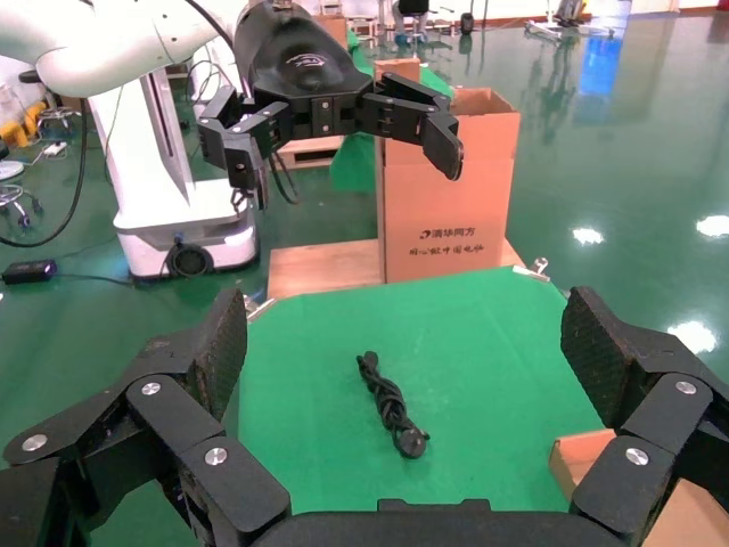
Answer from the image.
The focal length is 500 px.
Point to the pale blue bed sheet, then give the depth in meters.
Pale blue bed sheet not found
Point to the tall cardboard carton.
[449, 194]
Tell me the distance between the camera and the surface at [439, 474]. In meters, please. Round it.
0.6
